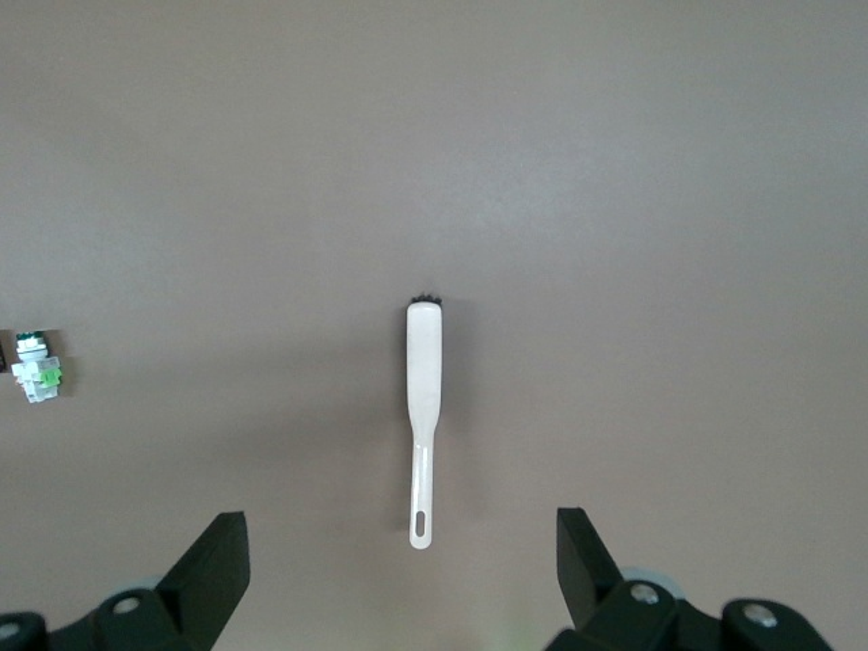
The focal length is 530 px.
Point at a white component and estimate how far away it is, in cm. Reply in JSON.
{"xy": [423, 315], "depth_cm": 58.6}
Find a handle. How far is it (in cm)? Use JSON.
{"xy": [423, 453], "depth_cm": 62.1}
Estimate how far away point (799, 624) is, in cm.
9.2
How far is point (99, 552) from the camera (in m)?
0.685
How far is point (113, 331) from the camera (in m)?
0.641
